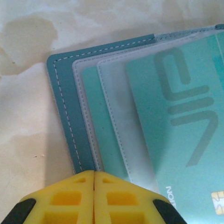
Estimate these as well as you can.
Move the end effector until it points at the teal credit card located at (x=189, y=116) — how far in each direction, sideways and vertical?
4.3 centimeters to the right; 3.4 centimeters up
